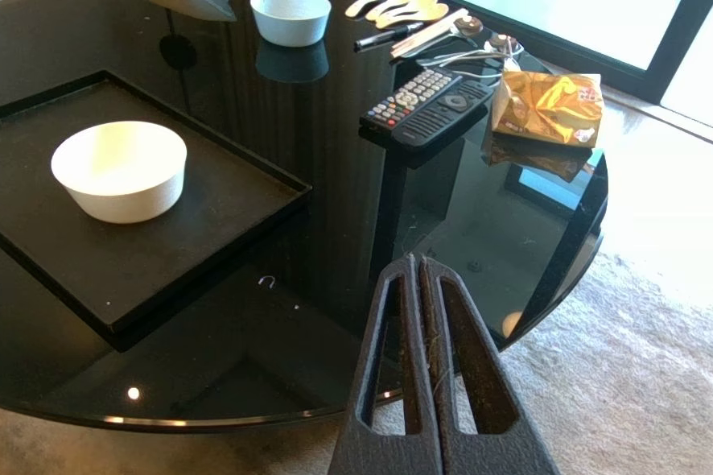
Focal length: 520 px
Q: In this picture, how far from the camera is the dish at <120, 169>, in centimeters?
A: 55.4 centimeters.
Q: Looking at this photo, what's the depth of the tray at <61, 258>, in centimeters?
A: 47.6 centimeters.
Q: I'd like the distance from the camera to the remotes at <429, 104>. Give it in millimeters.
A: 694 millimeters.
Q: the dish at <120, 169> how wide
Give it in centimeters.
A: 12.2 centimeters.
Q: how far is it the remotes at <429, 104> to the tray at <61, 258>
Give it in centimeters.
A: 47.6 centimeters.
